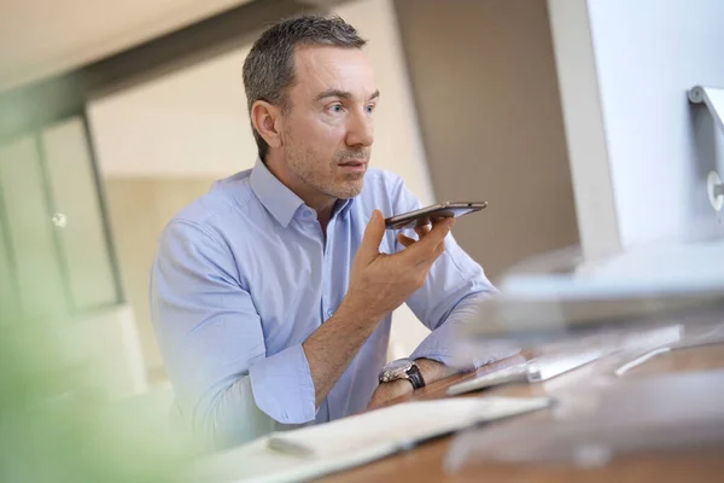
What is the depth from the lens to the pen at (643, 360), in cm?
86.0
